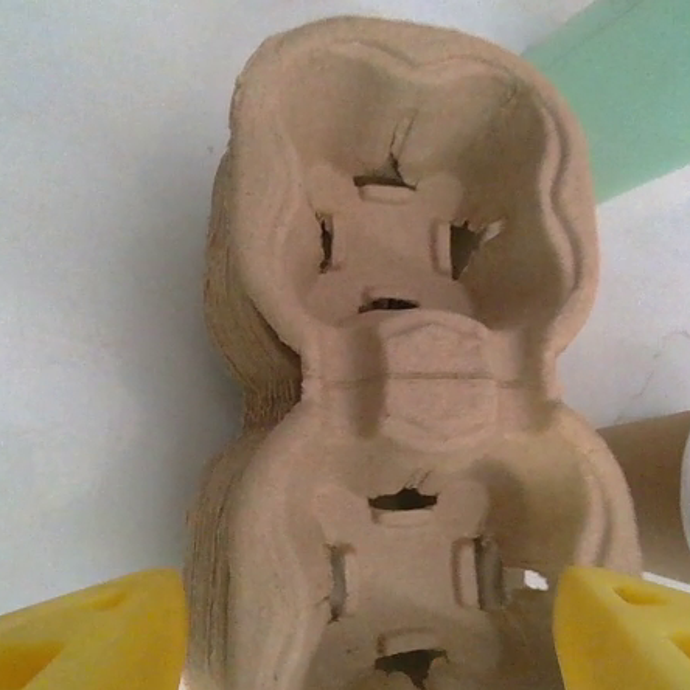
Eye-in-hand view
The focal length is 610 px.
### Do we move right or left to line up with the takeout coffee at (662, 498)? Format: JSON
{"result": "right"}

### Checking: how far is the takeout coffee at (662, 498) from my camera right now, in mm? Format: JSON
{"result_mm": 257}

